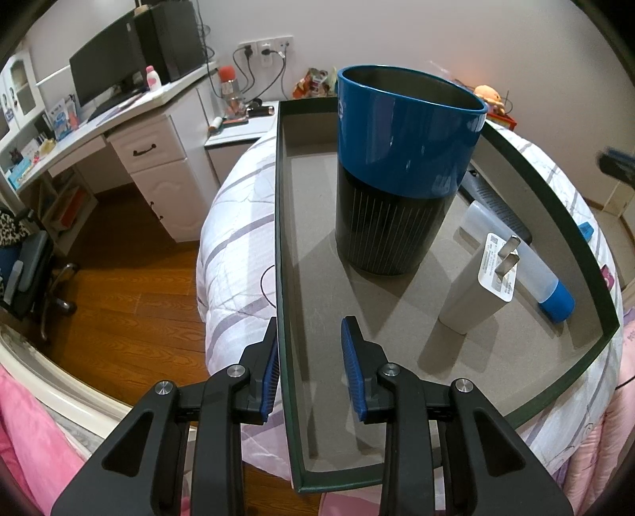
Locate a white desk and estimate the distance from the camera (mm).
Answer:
(118, 131), 560 mm

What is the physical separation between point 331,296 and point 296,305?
0.073ft

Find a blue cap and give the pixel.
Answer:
[557,303]

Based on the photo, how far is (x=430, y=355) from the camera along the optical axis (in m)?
0.12

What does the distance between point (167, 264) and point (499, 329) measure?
4.023ft

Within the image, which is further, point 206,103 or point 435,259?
point 206,103

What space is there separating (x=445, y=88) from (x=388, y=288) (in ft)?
0.41

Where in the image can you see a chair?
(24, 258)

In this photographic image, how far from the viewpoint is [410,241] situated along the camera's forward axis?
0.397 feet

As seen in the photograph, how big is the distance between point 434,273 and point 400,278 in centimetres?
2.6

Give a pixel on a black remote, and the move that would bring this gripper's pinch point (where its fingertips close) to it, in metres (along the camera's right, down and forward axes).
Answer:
(495, 206), offset (0.169, -0.084, 0.042)

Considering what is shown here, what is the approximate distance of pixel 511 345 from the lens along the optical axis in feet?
0.39

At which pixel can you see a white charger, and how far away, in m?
(476, 286), 0.097 m

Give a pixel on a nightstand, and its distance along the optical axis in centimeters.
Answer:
(238, 130), 85.2 centimeters

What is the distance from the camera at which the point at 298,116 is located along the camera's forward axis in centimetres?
21.4

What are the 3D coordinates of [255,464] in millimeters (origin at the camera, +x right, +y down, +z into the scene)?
(-40, 148, 129)

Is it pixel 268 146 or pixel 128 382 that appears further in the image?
pixel 128 382

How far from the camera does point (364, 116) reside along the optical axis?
0.08 meters

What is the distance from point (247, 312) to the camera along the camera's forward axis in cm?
14.7

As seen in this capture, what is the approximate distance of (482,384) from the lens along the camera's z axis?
4.24 inches

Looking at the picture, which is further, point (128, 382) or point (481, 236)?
point (128, 382)

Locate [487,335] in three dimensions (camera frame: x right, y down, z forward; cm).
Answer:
(11.6, 4.9, 12.5)

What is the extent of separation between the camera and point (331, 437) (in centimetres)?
10.3
